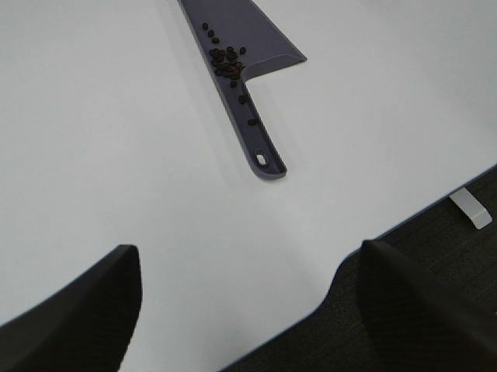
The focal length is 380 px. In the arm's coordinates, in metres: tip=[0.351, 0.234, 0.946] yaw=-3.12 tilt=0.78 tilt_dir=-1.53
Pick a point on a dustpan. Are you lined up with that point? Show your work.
Dustpan: pixel (248, 39)
Where the gripper would land if lowered vertically: (245, 314)
Offset right in the image: about 0.001 m
Offset up in the image: about 0.307 m
Image right, in the arm's axes = (cos(yaw), sin(yaw)) = (cos(-3.12), sin(-3.12)) = (-1.000, -0.022)
Image up, in the arm's axes = (-sin(yaw), cos(yaw)) = (0.022, -1.000)
Move = offset right * image right + offset up * image up = 0.001 * (-1.000, -0.022) + 0.307 * (0.022, -1.000) = (0.006, -0.307) m
Goal = tip + move = (0.351, 0.234) + (0.006, -0.307) = (0.357, -0.073) m
Length of the move = sqrt(0.006^2 + (-0.307)^2) = 0.307 m
Lined up (within 0.02 m)? 0.307 >= 0.02, so no
